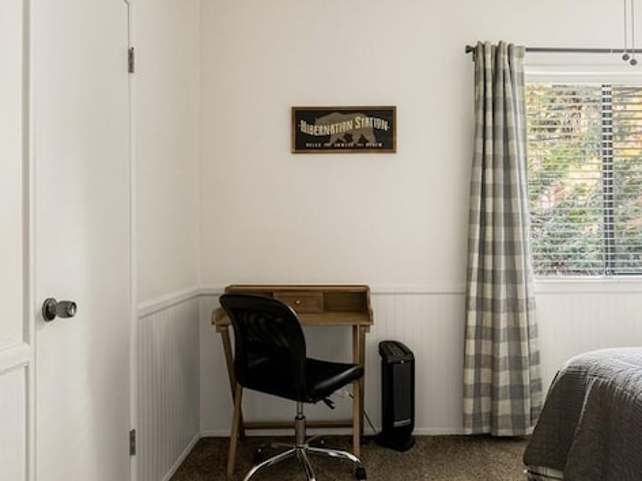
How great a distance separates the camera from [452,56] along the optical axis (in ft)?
9.03

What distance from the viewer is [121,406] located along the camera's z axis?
76.2 inches

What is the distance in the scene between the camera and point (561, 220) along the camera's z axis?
2.84 metres

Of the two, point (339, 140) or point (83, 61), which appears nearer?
point (83, 61)

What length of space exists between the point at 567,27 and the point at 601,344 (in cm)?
193

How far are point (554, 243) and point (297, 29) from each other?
2057 millimetres

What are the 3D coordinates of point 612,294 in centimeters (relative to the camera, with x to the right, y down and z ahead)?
(178, 33, 275)

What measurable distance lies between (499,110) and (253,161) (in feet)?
4.81

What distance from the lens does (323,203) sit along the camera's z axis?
2818mm

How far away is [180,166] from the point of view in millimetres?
2620

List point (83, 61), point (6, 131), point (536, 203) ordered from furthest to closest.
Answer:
point (536, 203), point (83, 61), point (6, 131)

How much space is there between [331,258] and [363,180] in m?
0.51

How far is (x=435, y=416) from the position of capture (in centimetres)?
279

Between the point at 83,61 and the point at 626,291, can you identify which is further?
the point at 626,291

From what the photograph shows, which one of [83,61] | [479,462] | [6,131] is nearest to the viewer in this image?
[6,131]

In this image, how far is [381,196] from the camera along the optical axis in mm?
2795

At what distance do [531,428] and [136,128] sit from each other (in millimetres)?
2599

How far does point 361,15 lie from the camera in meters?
2.78

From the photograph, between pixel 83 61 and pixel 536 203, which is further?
pixel 536 203

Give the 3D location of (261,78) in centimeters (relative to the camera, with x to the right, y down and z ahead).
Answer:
(-35, -98, 283)

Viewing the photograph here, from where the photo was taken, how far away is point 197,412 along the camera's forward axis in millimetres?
2851

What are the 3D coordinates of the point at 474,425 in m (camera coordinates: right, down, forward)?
(0.88, 1.06, 2.66)

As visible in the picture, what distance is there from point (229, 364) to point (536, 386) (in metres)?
1.74
